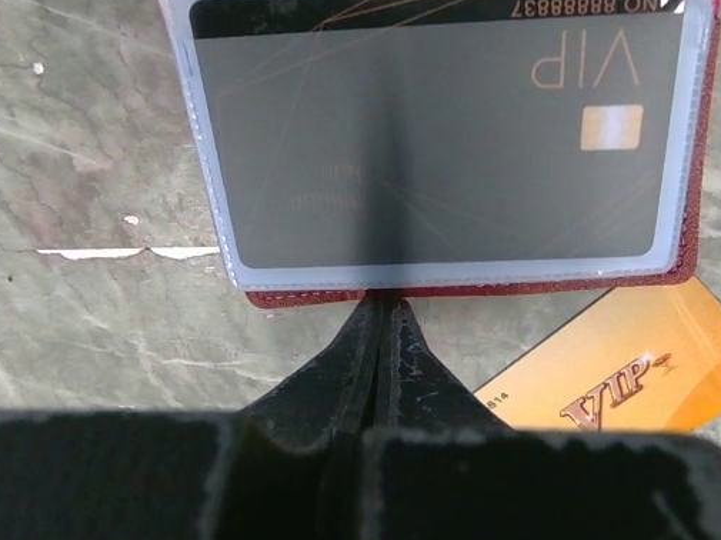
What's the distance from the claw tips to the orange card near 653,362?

It's 7.0 cm.

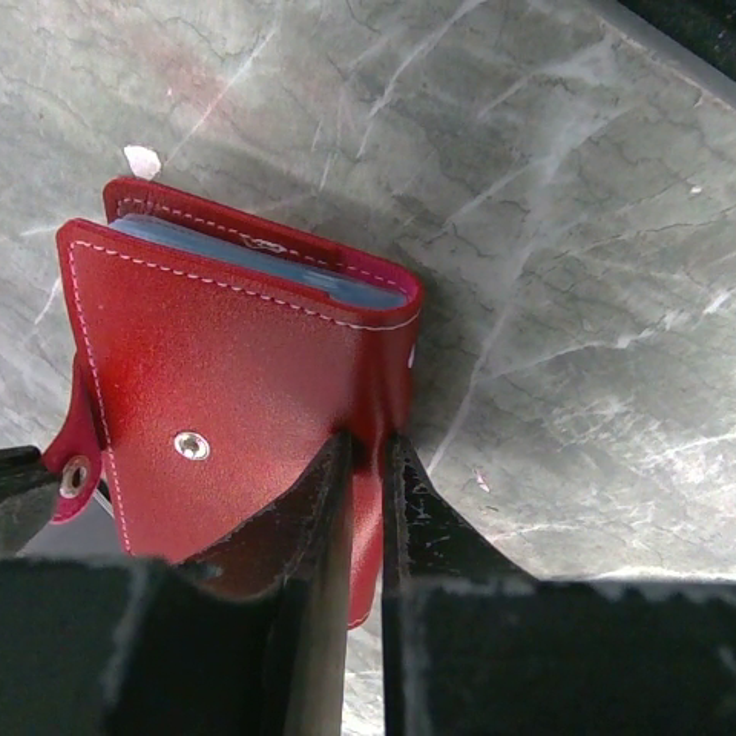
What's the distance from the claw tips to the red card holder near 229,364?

It's 3.7 cm.

